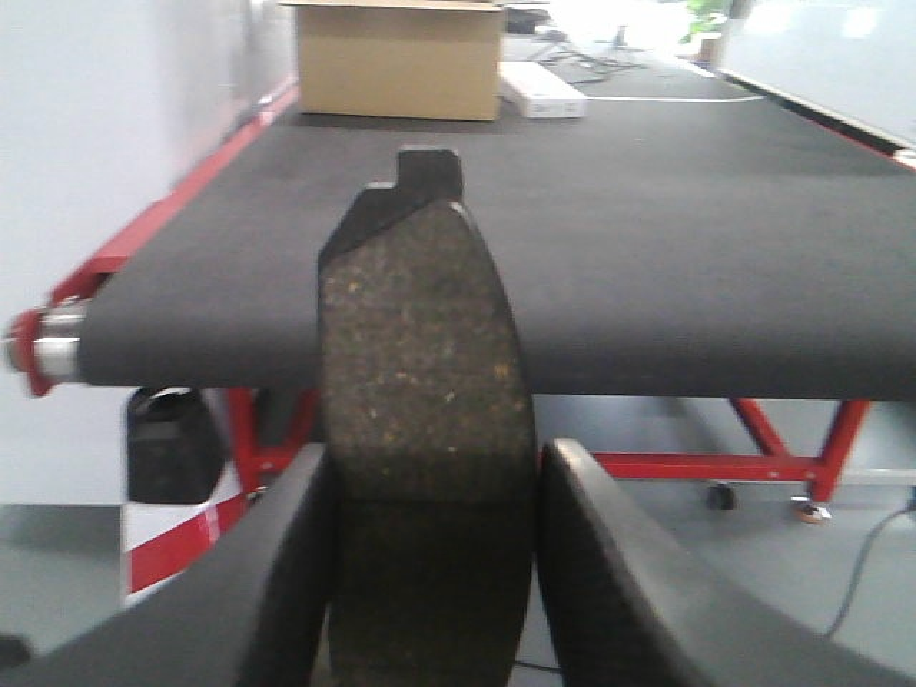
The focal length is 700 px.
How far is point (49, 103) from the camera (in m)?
0.796
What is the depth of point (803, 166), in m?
1.298
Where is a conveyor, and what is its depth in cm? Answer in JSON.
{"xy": [644, 231], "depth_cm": 98.1}
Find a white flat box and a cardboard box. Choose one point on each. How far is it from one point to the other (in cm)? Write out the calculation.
White flat box: at (543, 89), depth: about 170.5 cm
Cardboard box: at (398, 59), depth: about 153.7 cm
Gap in the image plane: about 33.8 cm
Depth gap = 170.5 - 153.7 = 16.8 cm
Distance = sqrt(gap in the image plane^2 + depth gap^2) = sqrt(33.8^2 + 16.8^2) = 37.7 cm
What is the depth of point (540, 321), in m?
0.754
